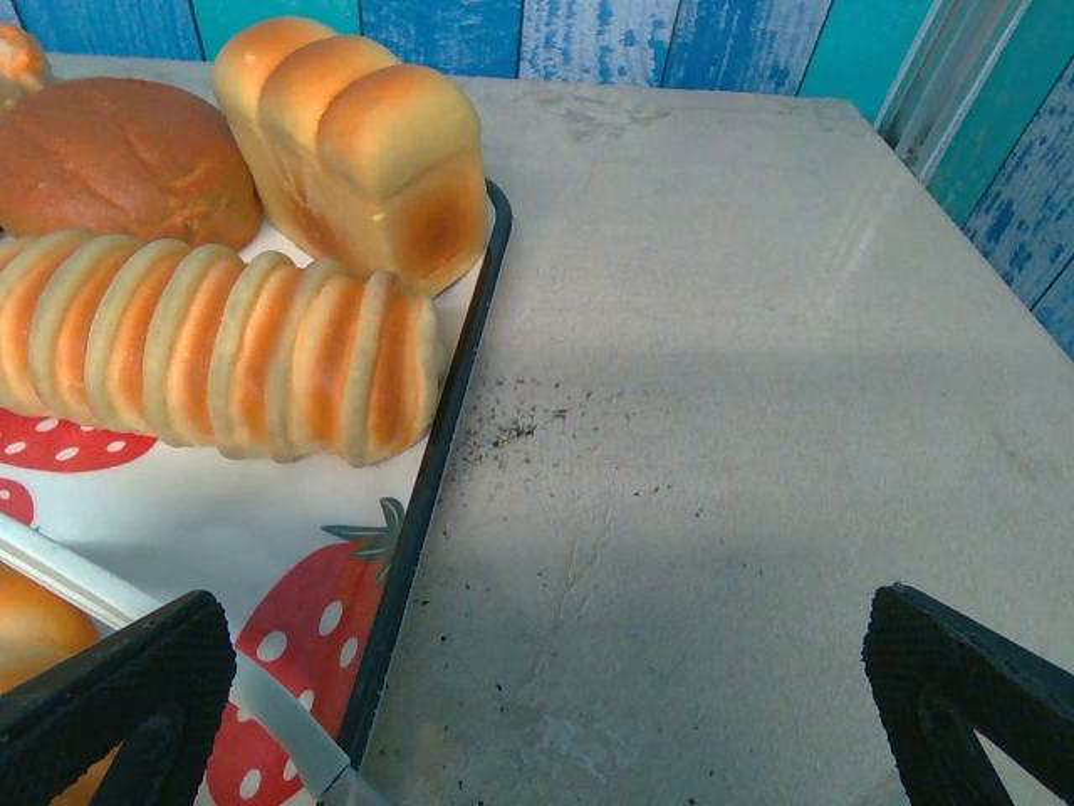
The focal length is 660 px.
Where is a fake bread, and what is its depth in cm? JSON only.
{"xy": [177, 343], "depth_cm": 18.5}
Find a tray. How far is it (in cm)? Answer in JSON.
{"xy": [304, 546], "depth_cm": 18.2}
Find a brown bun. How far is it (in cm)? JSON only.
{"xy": [136, 158], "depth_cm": 23.2}
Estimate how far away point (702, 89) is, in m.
0.434
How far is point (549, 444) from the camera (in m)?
0.219
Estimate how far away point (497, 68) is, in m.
0.413
